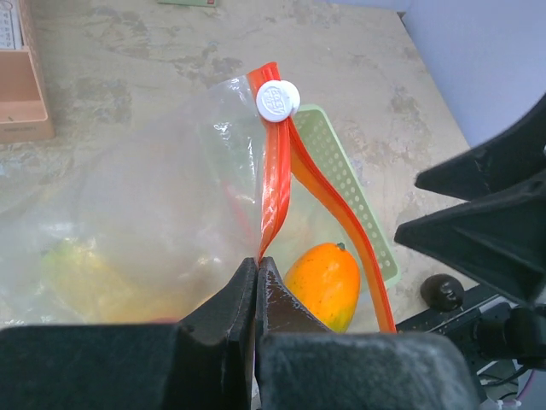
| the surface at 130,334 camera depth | 3.2 cm. |
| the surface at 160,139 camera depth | 47.9 cm. |
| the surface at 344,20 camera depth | 77.6 cm. |
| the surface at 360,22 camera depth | 79.6 cm. |
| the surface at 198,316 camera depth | 8.2 cm. |
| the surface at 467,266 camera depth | 19.7 cm. |
